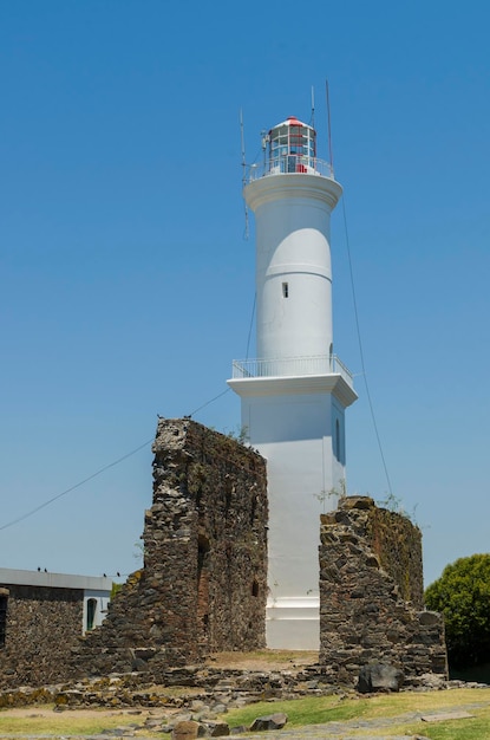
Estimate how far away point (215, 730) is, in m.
12.805
